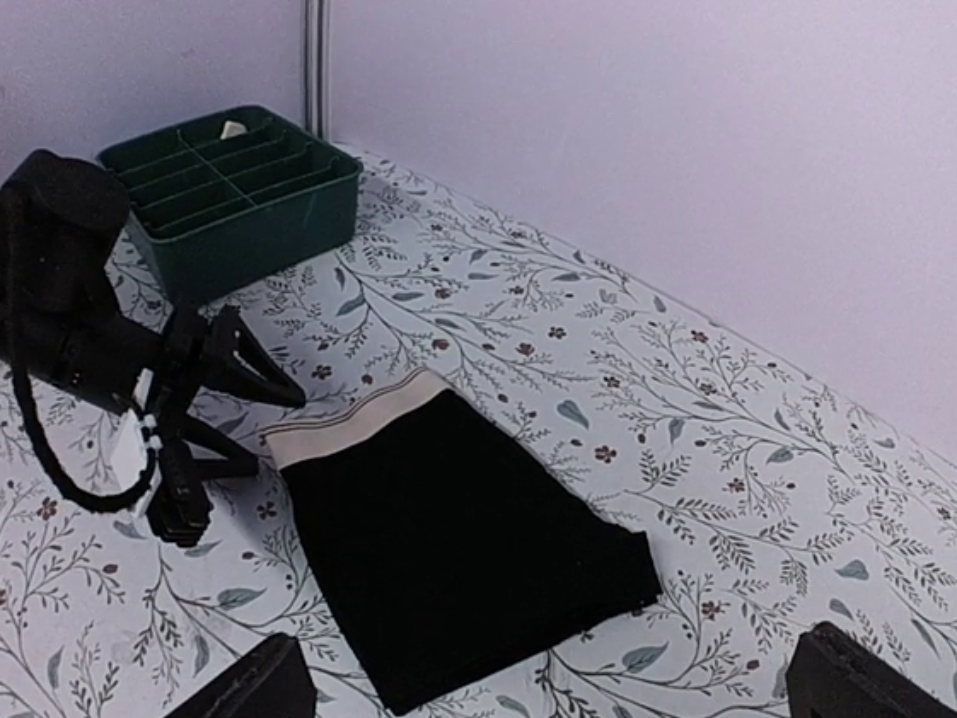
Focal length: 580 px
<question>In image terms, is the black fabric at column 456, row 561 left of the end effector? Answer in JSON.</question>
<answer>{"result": true}</answer>
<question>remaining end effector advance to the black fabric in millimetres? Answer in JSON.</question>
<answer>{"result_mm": 201}</answer>
